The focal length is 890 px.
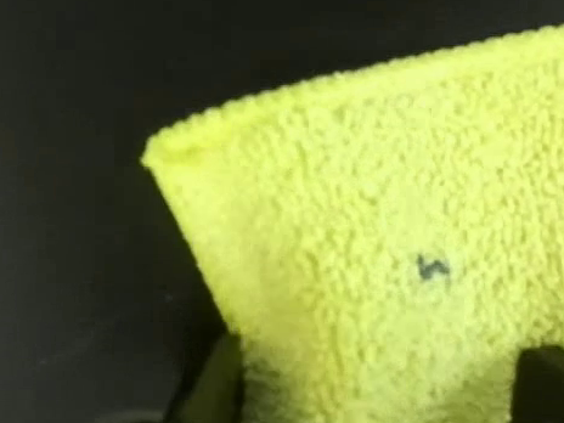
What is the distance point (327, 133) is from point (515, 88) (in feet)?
0.104

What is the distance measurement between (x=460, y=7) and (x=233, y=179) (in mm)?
49

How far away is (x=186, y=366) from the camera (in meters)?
0.165

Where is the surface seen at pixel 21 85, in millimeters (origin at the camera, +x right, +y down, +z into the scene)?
(-47, -22, 157)

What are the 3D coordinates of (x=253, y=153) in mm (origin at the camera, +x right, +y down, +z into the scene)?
(-5, -10, 153)

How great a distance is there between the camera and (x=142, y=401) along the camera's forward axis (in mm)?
166

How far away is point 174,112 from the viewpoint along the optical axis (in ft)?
0.520

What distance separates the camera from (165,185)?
0.156 metres

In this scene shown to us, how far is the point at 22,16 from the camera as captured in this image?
0.155 meters

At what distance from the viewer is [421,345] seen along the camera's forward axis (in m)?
0.159

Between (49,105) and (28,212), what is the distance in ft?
0.065

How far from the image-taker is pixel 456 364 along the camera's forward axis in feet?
0.524

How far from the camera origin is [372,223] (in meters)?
0.155

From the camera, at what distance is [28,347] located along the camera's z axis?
16.4 centimetres

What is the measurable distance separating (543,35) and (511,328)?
1.98 inches

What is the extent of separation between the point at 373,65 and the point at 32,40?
6.0cm

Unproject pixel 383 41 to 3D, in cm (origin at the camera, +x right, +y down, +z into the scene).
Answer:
(1.7, -2.9, 15.8)

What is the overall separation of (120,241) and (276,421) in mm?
43
